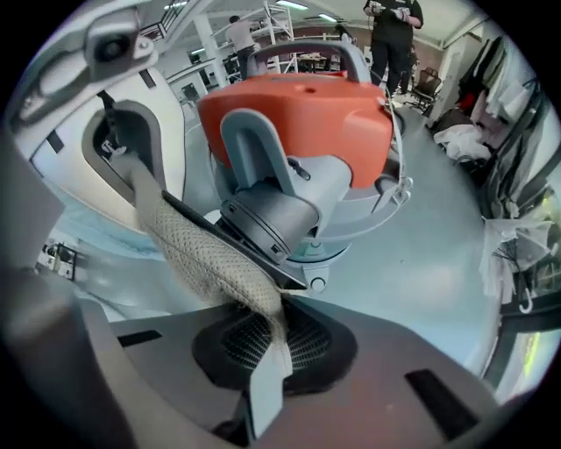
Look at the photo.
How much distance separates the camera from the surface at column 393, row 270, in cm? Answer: Around 37.2 centimetres.
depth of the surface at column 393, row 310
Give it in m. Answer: 0.318 metres or so.
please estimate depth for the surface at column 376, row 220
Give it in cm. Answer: 13.3 centimetres, roughly.
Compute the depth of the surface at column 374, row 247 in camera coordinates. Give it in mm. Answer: 415 millimetres, roughly.
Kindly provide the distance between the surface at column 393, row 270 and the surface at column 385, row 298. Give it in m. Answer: Somewhere around 0.103 metres.
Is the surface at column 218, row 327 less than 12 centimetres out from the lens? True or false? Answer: true
